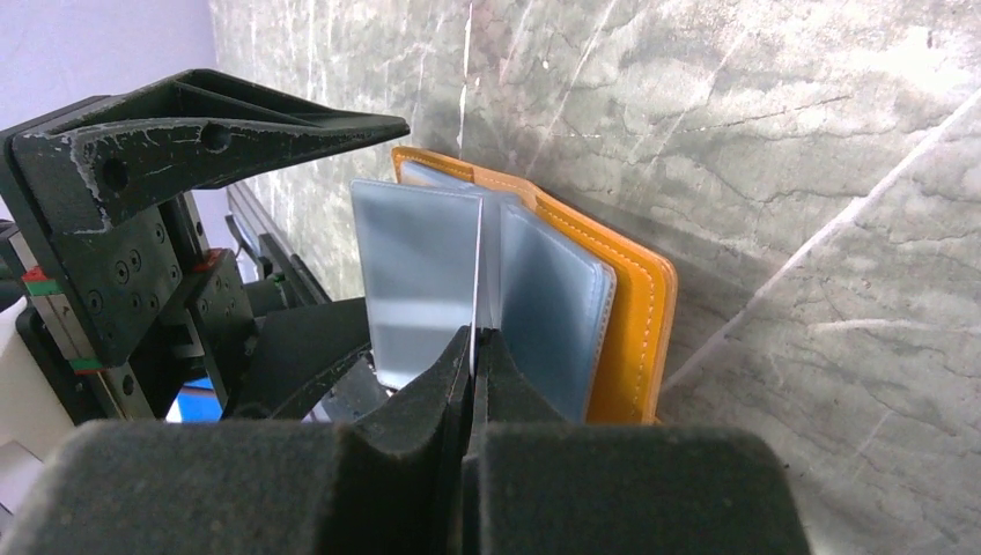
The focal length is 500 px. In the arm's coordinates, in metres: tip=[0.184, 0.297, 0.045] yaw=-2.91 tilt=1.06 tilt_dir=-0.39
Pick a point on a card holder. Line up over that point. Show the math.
Card holder: pixel (642, 312)
Spot straight below the gripper: (567, 311)
Gap right in the image ≈ 0.052 m
Gap up in the image ≈ 0.025 m
Image right, in the arm's axes = (cos(yaw), sin(yaw)) = (cos(-2.91), sin(-2.91)) = (-0.973, -0.230)
Image up, in the arm's axes = (-sin(yaw), cos(yaw)) = (0.230, -0.973)
Move = gap right * image right + gap up * image up = 0.052 * (-0.973, -0.230) + 0.025 * (0.230, -0.973) = (-0.045, -0.036) m
Goal = tip + move = (0.184, 0.297) + (-0.045, -0.036) = (0.139, 0.261) m
Length of the move = sqrt((-0.045)^2 + (-0.036)^2) = 0.058 m
Lined up to begin with (within 0.02 m)? 0.058 >= 0.02, so no
